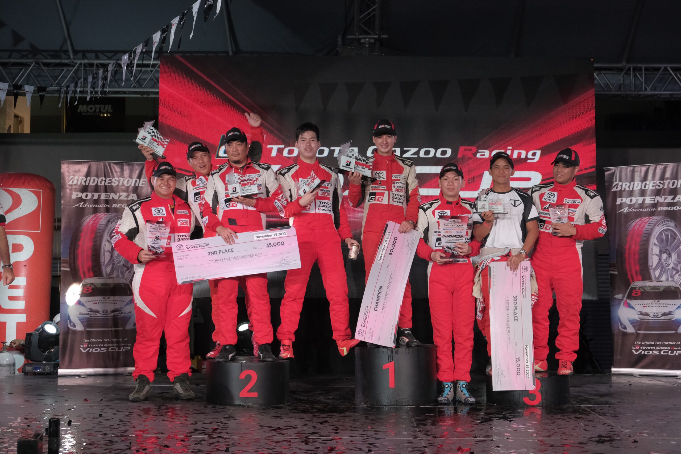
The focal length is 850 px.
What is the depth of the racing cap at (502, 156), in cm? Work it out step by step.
Edge pixels: (489, 163), (513, 163)
Actual span ≈ 18.3 cm
Span in the image = 513 − 489 = 24 px
Distance from the camera = focal length × actual span / span in the image = 850 × 18.3 / 24 = 648.1 cm
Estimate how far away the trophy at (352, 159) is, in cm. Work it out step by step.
Edge pixels: (337, 154), (372, 163)
Actual span ≈ 26.3 cm
Span in the image = √((372 − 337)² + (163 − 154)²) = 36 px
Distance from the camera = focal length × actual span / span in the image = 850 × 26.3 / 36 = 621.0 cm
